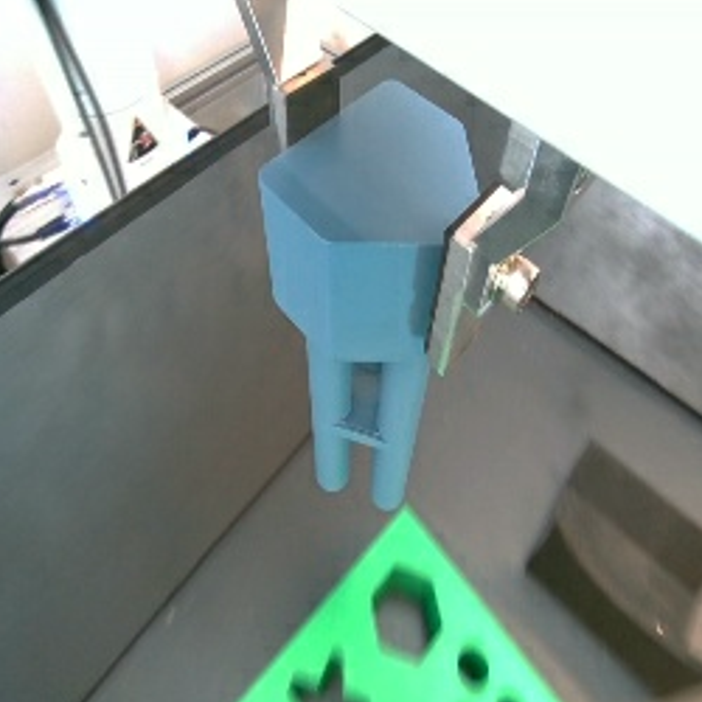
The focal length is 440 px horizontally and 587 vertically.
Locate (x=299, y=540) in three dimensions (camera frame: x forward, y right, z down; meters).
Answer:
(0.393, -0.047, 0.128)

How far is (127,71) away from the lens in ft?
1.445

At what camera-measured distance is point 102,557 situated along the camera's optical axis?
335 millimetres

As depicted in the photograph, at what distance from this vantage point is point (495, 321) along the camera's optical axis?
52.0 cm

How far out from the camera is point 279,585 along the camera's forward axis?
374 mm

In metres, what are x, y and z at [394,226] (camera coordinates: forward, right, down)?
(0.132, 0.013, -0.028)

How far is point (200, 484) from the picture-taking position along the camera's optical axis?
37.7 centimetres

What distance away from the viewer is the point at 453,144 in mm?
155

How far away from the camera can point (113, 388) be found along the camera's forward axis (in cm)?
33.9

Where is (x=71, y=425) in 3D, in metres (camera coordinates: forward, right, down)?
(0.323, -0.209, 0.042)

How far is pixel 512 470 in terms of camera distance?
1.405 feet

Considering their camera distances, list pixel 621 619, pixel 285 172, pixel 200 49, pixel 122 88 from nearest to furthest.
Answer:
pixel 285 172 < pixel 621 619 < pixel 122 88 < pixel 200 49

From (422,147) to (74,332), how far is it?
29.1 centimetres

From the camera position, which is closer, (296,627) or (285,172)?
(285,172)

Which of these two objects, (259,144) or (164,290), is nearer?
(164,290)

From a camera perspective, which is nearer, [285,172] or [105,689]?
[285,172]

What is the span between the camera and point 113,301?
339 millimetres

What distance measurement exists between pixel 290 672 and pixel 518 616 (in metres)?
0.193

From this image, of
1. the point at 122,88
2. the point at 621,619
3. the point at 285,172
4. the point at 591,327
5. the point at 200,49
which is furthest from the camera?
the point at 200,49

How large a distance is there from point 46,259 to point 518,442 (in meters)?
0.437

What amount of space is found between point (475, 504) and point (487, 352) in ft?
0.464

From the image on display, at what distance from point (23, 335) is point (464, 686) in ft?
1.178

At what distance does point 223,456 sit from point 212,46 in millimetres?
737
